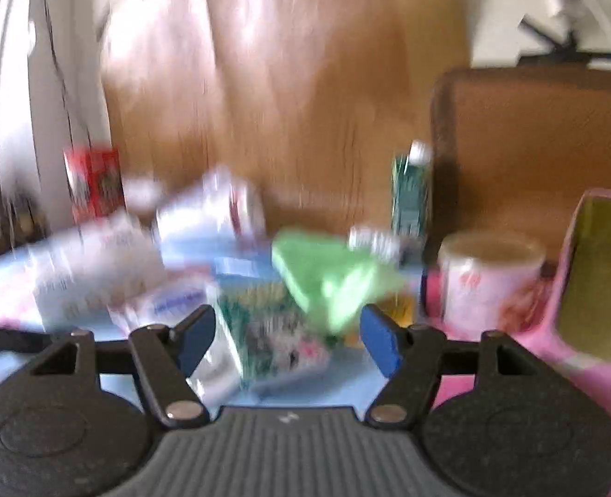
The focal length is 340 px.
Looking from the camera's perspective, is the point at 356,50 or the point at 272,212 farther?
the point at 272,212

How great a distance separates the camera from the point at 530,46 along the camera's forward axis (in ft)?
1.070

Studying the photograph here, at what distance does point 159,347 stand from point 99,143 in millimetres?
843

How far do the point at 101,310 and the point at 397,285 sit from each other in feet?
0.935

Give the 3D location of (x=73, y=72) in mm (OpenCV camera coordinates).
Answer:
(-608, -458, 673)

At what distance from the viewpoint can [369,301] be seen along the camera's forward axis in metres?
0.239

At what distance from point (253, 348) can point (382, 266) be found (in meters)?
0.122

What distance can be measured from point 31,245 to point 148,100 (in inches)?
18.20

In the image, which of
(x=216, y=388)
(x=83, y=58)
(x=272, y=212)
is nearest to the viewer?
(x=216, y=388)

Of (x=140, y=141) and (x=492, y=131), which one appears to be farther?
(x=140, y=141)

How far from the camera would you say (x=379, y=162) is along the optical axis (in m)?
0.477

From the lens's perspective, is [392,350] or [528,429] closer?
[528,429]

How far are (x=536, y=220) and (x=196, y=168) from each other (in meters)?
0.575

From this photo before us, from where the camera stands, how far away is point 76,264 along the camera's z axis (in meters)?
0.293

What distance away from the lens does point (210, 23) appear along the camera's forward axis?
0.492 metres

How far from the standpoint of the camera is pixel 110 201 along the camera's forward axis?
570mm

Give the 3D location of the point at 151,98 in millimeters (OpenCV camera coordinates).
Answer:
(-311, -302, 604)

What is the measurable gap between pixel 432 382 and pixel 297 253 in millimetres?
198

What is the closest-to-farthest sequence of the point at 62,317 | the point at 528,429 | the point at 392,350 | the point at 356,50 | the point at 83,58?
the point at 528,429 → the point at 392,350 → the point at 62,317 → the point at 356,50 → the point at 83,58

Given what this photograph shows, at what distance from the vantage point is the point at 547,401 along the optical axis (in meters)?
0.053

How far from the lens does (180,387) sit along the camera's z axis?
6.4 cm

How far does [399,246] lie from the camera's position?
344 millimetres

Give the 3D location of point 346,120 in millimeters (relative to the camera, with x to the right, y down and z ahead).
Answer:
(61, -182, 470)
